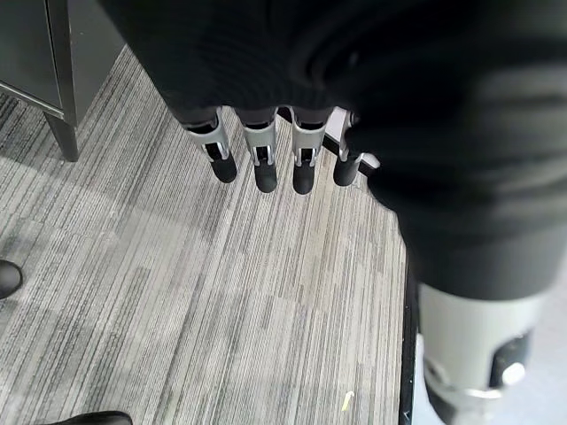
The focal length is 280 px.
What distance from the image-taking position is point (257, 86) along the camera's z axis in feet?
0.27

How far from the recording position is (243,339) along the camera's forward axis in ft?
2.19

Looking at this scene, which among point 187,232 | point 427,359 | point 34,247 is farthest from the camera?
point 187,232

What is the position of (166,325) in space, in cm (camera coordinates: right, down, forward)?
(-25.5, 19.5, 57.0)

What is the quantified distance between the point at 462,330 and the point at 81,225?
612 mm

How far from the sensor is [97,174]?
1.770ft

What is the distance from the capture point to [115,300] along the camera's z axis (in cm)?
52.2

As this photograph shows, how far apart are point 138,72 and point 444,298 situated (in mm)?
777

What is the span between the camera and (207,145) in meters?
0.14

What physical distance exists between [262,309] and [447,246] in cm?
68.5

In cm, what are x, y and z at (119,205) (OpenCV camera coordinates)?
(-34.3, -4.9, 55.2)

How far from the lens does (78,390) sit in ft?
1.54

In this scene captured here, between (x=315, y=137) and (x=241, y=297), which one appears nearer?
(x=315, y=137)

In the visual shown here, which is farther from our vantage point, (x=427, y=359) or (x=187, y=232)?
(x=187, y=232)

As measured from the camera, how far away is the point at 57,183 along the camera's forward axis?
497 millimetres

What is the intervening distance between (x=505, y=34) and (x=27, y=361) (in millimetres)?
647

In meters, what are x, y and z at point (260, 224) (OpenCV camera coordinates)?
(-0.085, -0.016, 0.755)

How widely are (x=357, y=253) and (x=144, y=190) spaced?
27.24 inches

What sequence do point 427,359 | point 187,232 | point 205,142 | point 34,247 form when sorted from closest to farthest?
point 427,359
point 205,142
point 34,247
point 187,232

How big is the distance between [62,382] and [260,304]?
0.40 meters

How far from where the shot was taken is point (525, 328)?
0.08 metres

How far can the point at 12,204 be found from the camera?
45.6 centimetres

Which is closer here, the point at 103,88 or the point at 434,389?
the point at 434,389
